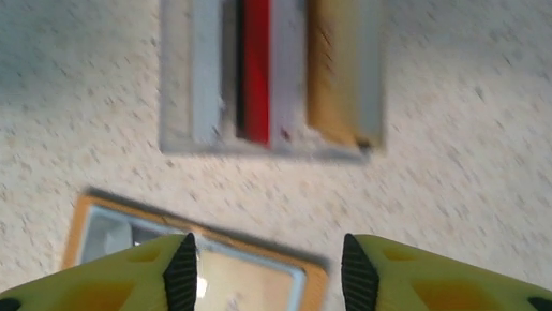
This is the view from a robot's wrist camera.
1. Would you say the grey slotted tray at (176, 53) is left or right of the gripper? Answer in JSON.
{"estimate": "left"}
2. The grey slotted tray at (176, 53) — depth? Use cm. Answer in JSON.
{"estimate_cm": 25.5}
